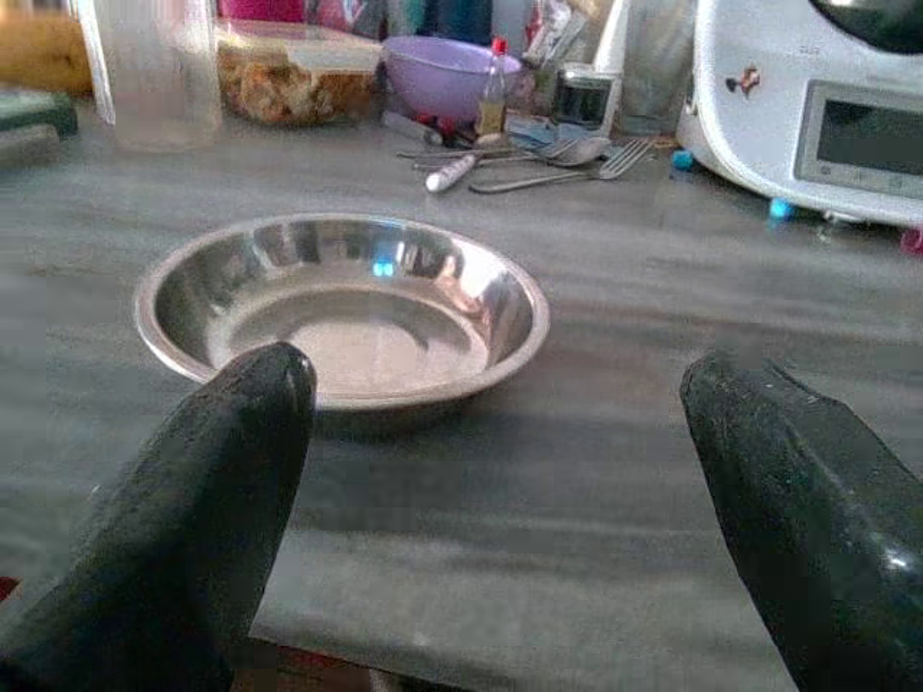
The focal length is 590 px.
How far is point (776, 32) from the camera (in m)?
0.457
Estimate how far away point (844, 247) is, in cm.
42.1
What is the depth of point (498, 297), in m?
0.239
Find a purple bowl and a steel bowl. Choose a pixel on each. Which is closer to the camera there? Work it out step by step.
Purple bowl: pixel (437, 75), depth ≈ 53.3 cm
Steel bowl: pixel (411, 317), depth ≈ 24.9 cm
Depths: 24.9 < 53.3
Answer: steel bowl
